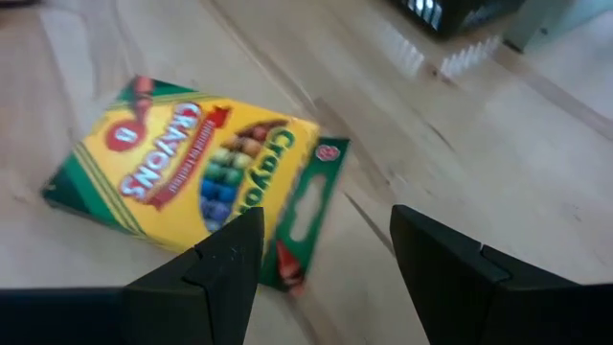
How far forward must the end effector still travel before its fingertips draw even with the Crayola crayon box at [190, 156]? 1.2 inches
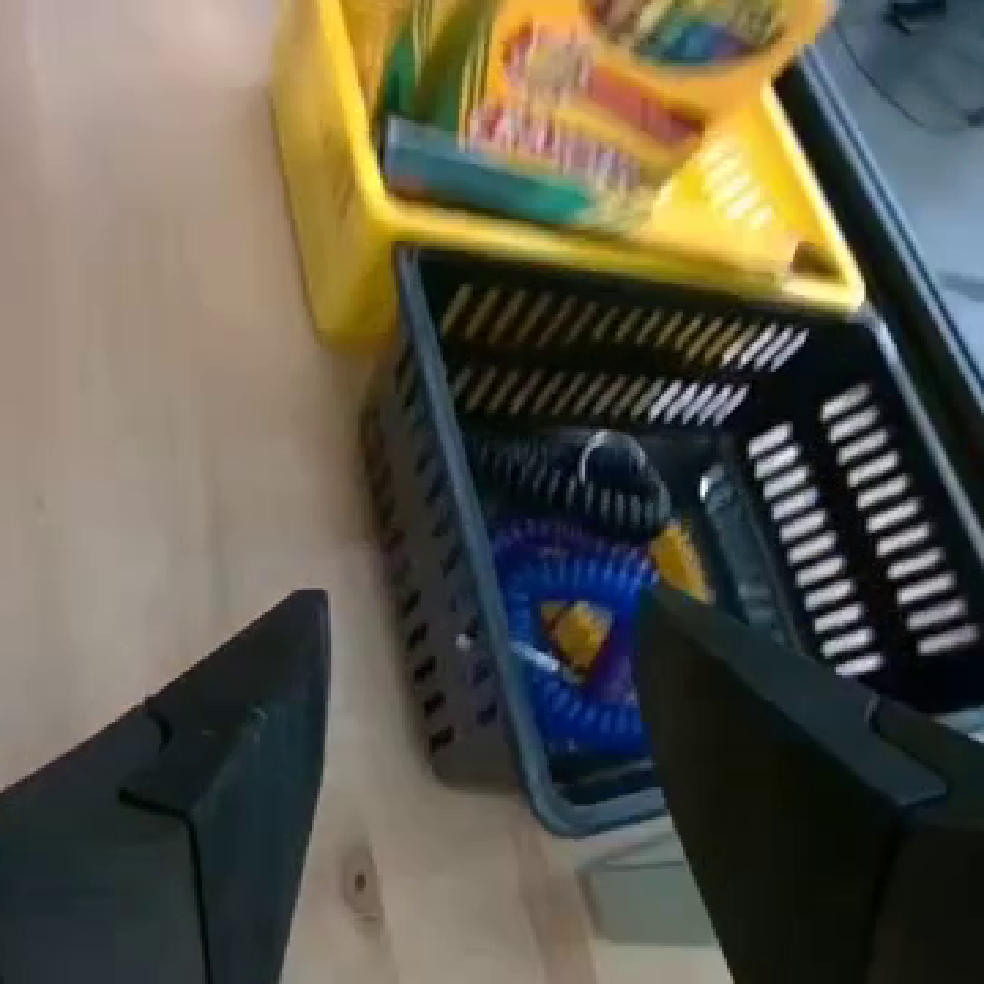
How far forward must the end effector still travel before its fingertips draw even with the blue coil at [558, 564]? 3.5 inches
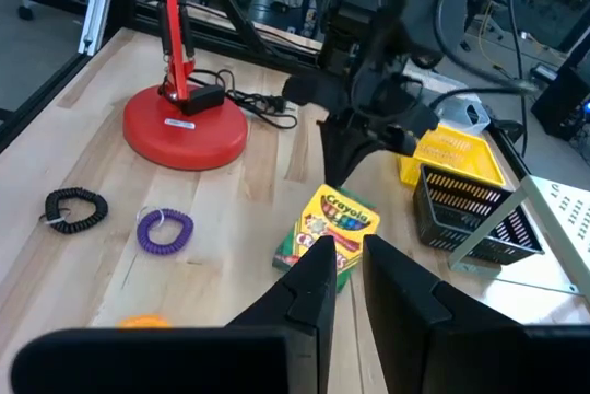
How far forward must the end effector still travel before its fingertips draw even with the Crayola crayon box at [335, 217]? 9.3 inches
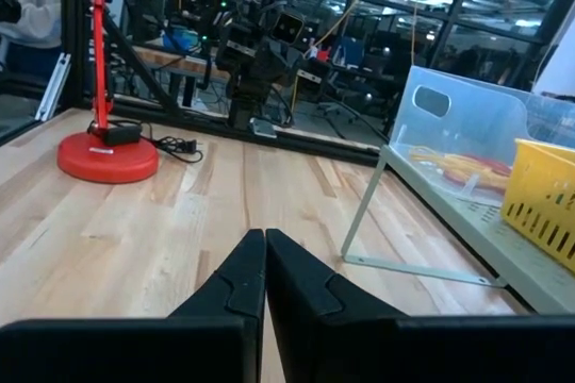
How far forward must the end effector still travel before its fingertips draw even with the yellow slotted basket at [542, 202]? 4.7 inches
